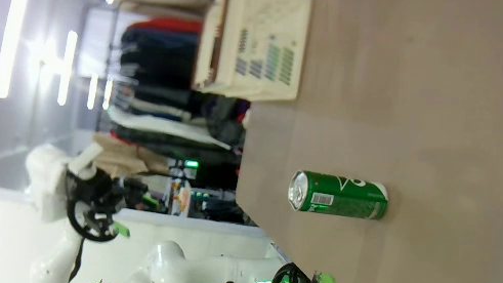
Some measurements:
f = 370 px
The green can at (x=313, y=193) sits 43.1 cm from the camera.
The breadth of the green can at (x=313, y=193) is about 4.9 cm.
